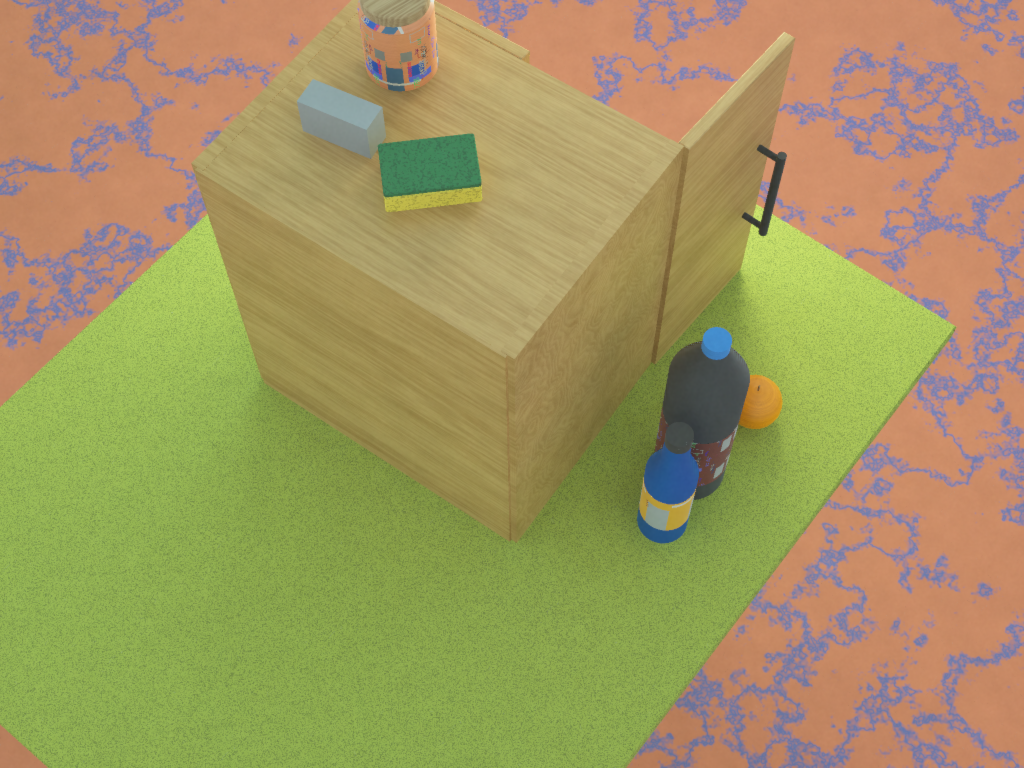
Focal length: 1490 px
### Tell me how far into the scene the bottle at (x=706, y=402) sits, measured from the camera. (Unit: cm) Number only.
158

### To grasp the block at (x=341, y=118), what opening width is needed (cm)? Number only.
5

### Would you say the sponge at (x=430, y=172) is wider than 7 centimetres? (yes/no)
Yes

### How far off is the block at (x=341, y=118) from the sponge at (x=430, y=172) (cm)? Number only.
10

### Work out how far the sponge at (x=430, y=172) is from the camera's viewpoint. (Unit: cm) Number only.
143

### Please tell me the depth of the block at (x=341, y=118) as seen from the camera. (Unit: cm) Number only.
145

